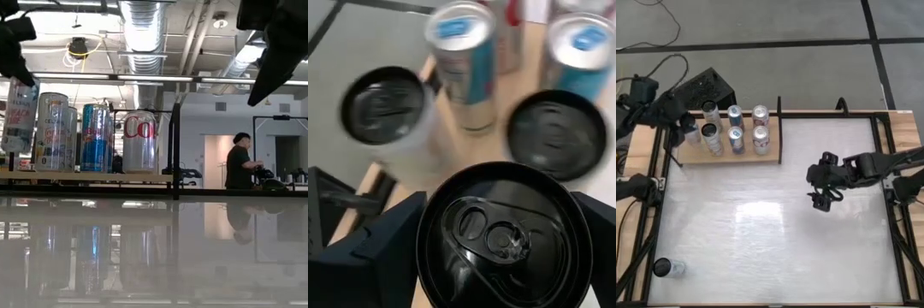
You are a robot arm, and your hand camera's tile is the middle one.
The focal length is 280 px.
How far is the black-topped can at (556, 135) displaced sideways from the gripper fingers? Round it. Answer: Right 3 cm
Give me the depth of the black-topped can at (556, 135). Round it. Answer: 15 cm
Please say distance from gripper finger tip until the canned beverage at (502, 242). Round it. Answer: 3 cm
